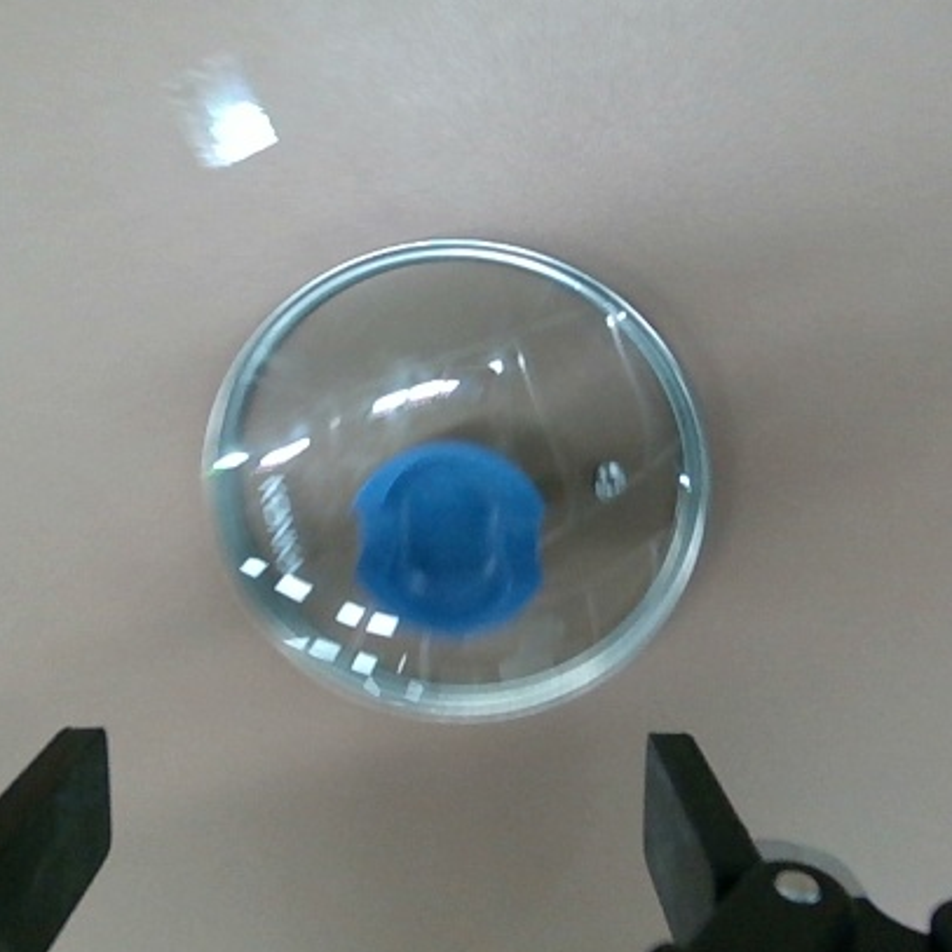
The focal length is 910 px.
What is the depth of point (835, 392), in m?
0.303
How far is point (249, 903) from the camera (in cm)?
36.6
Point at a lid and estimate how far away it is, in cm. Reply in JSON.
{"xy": [456, 460], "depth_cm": 26.8}
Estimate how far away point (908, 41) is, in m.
0.275
